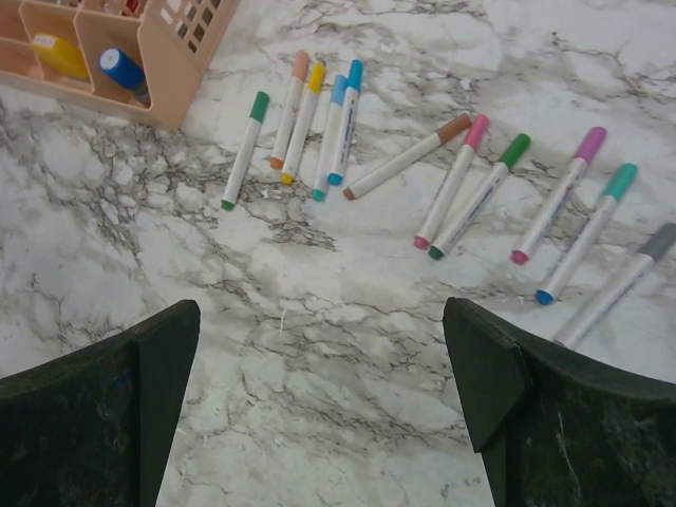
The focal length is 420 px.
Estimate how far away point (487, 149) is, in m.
0.345
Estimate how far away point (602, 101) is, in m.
0.329
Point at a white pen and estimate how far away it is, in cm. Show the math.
Location: (623, 179)
Edge pixels: (541, 303), (633, 164)
Apparent span = sqrt((633 - 541)^2 + (303 - 164)^2) = 167 px
Physical span: about 12.4 cm
Distance = focal length * physical span / apparent span = 420 * 12.4 / 167 = 31.2 cm
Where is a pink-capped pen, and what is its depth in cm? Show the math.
Location: (445, 198)
Edge pixels: (419, 247), (485, 116)
Apparent span = sqrt((485 - 419)^2 + (247 - 116)^2) = 147 px
Physical span: about 12.2 cm
Distance = focal length * physical span / apparent span = 420 * 12.2 / 147 = 34.9 cm
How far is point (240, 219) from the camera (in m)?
0.392
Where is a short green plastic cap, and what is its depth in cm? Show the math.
Location: (520, 145)
Edge pixels: (505, 163), (527, 136)
Apparent span = sqrt((527 - 505)^2 + (163 - 136)^2) = 35 px
Physical span: about 2.8 cm
Distance = focal length * physical span / apparent span = 420 * 2.8 / 35 = 33.6 cm
